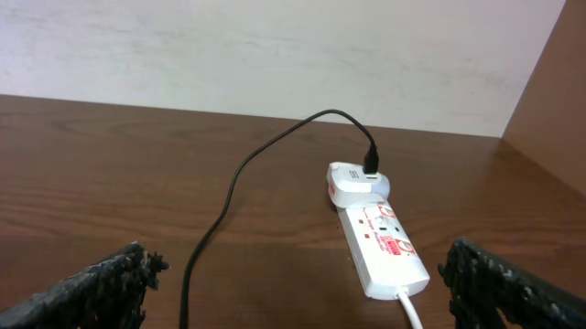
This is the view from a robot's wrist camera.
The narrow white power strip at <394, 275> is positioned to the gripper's right.
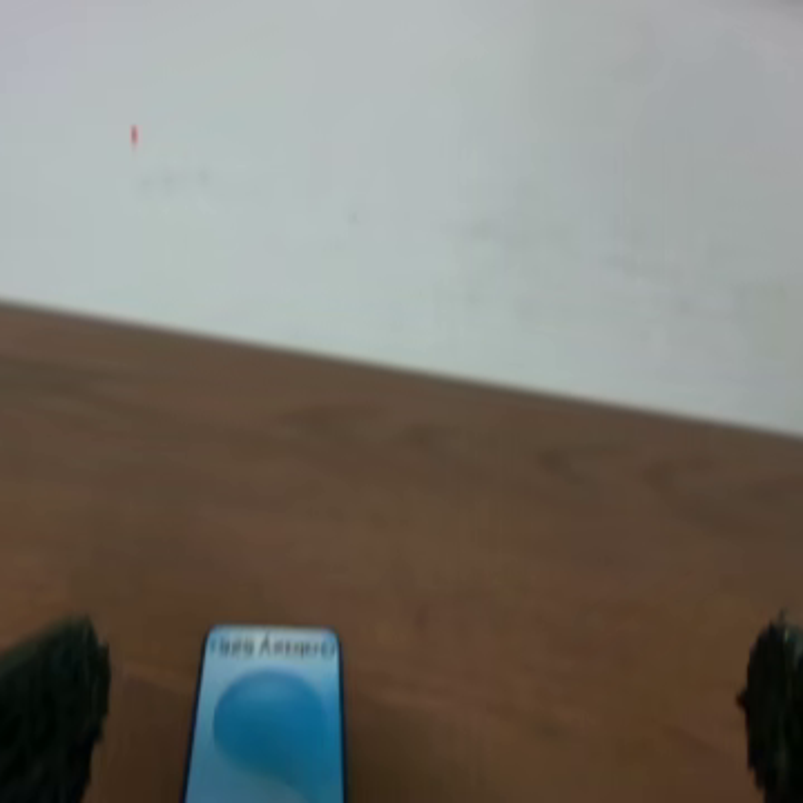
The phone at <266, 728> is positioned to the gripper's left.
